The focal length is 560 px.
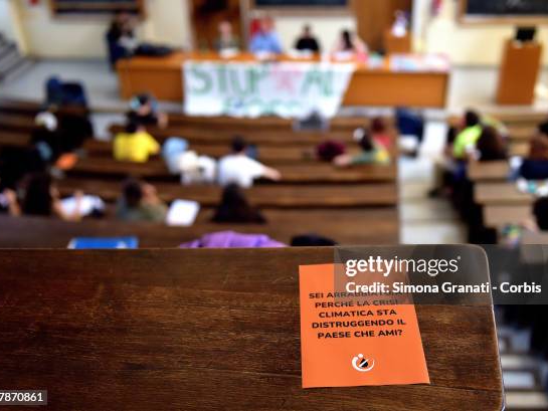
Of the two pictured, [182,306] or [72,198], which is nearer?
[182,306]

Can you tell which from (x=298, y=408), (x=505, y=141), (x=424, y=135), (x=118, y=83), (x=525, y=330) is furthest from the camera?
(x=118, y=83)

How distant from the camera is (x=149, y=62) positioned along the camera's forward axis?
7.85 meters

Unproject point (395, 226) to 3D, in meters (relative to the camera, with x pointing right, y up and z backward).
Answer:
(0.82, -0.14, -3.76)

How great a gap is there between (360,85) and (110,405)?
7179mm

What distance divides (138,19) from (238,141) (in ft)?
18.5

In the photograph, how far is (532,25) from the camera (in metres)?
8.45

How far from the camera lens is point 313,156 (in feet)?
17.4

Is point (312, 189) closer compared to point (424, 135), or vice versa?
point (312, 189)

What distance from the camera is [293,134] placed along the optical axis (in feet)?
19.0

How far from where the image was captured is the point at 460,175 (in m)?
5.37

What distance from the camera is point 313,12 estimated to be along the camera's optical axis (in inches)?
363

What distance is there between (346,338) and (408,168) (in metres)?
5.93

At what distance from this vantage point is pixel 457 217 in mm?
5564

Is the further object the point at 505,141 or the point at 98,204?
the point at 505,141

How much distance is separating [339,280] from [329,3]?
8.93m

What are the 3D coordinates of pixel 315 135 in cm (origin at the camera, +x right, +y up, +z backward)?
(42, 72, -574)

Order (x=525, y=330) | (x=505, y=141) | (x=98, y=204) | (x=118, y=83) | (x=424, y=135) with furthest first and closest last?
1. (x=118, y=83)
2. (x=424, y=135)
3. (x=505, y=141)
4. (x=98, y=204)
5. (x=525, y=330)

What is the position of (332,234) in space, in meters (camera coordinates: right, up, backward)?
(0.37, -0.19, -3.58)

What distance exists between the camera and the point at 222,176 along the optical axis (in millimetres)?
4867

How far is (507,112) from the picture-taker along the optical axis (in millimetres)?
7654

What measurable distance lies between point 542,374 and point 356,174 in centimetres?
223

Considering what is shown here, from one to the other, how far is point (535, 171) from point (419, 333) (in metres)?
4.39
